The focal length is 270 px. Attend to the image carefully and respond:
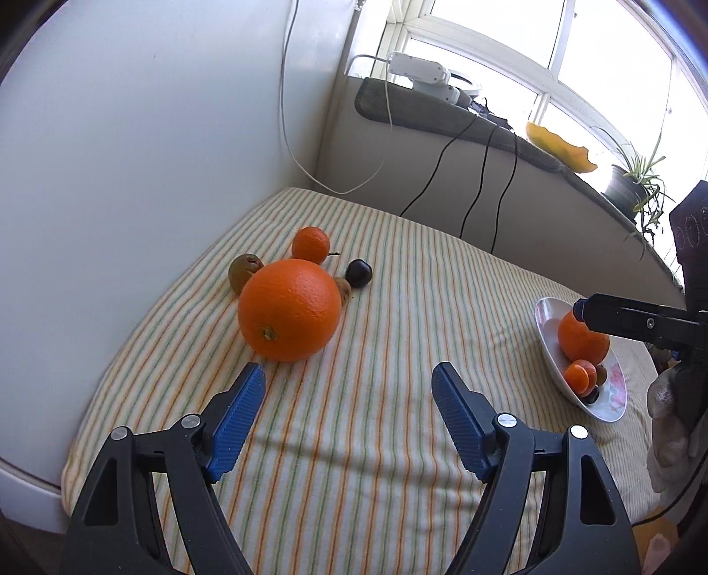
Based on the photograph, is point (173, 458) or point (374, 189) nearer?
point (173, 458)

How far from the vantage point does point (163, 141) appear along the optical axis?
0.13 metres

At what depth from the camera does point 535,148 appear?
0.38 metres

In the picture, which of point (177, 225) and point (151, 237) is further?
point (177, 225)

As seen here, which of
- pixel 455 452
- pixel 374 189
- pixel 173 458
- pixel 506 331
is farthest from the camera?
pixel 374 189

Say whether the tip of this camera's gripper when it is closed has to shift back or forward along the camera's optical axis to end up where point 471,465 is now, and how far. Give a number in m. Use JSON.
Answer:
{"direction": "back", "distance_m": 0.066}

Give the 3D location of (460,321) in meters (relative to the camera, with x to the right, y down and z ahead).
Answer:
(0.110, 0.027, 0.253)

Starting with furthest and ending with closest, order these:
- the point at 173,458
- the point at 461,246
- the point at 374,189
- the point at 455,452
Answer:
the point at 374,189, the point at 461,246, the point at 455,452, the point at 173,458

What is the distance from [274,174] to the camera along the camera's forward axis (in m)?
0.34

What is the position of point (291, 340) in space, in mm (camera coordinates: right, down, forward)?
(-31, 25, 146)

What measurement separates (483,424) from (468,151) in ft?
1.61

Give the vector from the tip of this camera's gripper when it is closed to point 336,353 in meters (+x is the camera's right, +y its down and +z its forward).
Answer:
(-0.009, 0.009, 0.065)

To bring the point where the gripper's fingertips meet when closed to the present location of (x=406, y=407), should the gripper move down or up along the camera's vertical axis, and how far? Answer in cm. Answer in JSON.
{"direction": "down", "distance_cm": 4.3}

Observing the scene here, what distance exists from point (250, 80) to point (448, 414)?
0.29 metres

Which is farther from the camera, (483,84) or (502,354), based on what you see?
(483,84)

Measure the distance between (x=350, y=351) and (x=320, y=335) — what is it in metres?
0.05

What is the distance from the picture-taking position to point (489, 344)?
0.24 m

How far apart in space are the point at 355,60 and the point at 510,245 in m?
0.51

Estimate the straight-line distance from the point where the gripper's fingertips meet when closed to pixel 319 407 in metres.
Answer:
0.05

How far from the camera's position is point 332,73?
14.37 inches

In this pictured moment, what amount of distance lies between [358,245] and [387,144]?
26.9cm

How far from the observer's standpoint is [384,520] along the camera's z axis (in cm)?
11.2

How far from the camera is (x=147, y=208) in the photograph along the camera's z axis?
5.66 inches

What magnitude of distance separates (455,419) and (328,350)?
0.412ft

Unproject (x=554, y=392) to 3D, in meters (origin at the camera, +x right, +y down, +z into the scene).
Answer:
(0.209, 0.100, 0.204)

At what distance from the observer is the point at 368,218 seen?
0.36m

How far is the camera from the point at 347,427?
154mm
